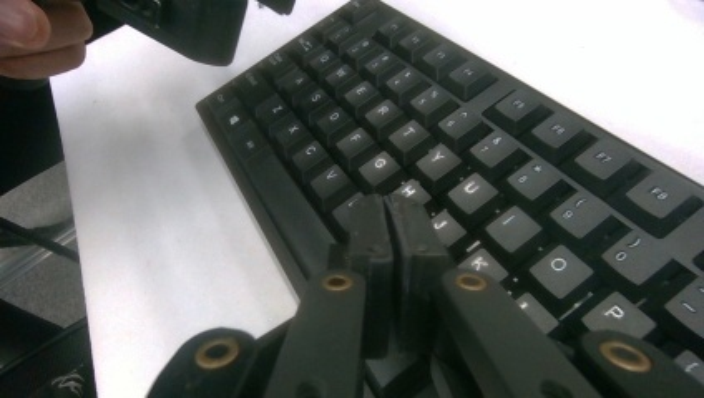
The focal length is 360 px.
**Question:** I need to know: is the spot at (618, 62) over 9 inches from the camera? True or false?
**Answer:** False.

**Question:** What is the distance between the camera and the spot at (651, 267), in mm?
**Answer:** Roughly 101 millimetres.

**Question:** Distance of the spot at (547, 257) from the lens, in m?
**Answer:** Roughly 0.111 metres.

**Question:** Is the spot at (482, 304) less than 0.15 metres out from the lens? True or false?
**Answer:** True.

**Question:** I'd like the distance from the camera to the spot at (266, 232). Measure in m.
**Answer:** Roughly 0.151 metres.

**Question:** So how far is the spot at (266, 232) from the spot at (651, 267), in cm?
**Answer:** Roughly 13.0 centimetres.

